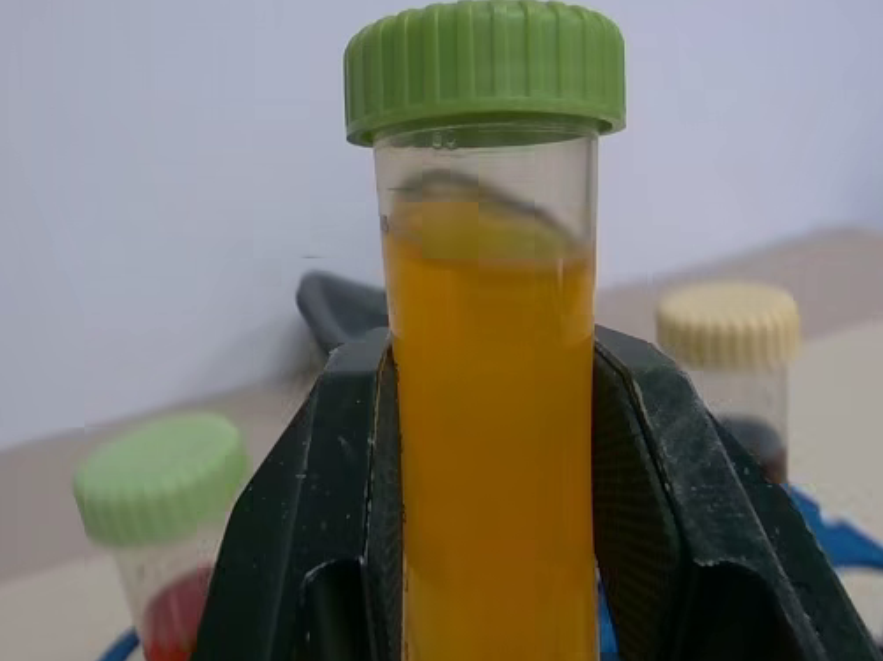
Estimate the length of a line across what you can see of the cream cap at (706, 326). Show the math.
Real size ~ 3.4 cm
Edges: (656, 326), (799, 326)
Size in pixels = 799 - 656 = 143 px
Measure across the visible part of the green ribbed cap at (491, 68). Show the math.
Real size ~ 3.0 cm
Edges: (345, 76), (623, 62)
Size in pixels = sqrt((623 - 345)**2 + (76 - 62)**2) = 278 px
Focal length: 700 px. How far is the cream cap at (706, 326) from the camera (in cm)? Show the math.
Distance = focal length * real size / size in pixels = 700 * 3.4 / 143 = 16.6 cm
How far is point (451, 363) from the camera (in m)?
0.077
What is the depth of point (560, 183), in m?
0.074
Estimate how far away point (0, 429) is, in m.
0.477
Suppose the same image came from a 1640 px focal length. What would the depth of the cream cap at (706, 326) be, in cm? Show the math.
Distance = focal length * real size / size in pixels = 1640 * 3.4 / 143 = 39.0 cm
